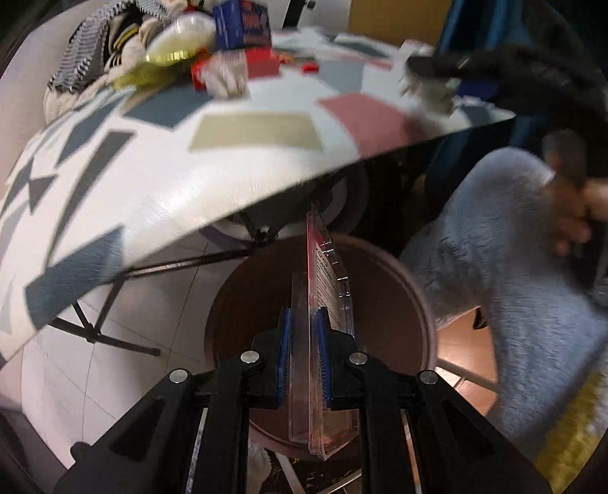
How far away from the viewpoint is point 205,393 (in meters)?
0.063

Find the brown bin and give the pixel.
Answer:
(380,304)

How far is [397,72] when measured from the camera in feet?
0.735

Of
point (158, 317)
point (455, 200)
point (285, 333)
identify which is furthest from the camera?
point (158, 317)

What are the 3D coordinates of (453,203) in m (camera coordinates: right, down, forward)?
(0.192, -0.063, 0.248)

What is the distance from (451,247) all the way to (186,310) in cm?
60.5

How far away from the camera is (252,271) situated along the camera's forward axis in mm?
265

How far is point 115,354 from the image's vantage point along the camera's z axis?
47.1 cm

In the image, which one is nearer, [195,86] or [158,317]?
[195,86]

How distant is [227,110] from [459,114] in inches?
9.46

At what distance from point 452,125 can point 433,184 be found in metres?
0.612

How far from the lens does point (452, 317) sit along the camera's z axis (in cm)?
30.4

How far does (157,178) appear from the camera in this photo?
0.115 m

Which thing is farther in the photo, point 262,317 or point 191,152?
point 262,317

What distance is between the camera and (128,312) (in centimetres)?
53.5

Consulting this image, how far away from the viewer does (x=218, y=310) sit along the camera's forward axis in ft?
0.753

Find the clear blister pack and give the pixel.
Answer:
(327,323)

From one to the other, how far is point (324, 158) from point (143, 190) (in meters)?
0.111

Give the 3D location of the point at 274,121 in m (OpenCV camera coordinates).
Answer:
(-0.019, -0.090, 0.141)
